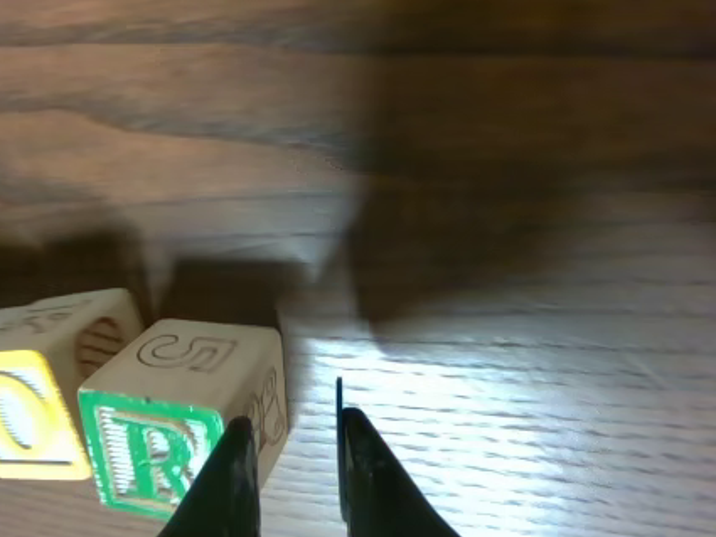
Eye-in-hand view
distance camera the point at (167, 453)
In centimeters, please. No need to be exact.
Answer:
Around 9 centimeters.
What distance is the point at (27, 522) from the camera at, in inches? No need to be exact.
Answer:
Around 6 inches.
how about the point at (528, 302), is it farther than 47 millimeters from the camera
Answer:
Yes.
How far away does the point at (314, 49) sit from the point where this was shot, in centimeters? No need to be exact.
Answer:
Around 9 centimeters.
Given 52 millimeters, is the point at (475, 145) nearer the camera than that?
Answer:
No.
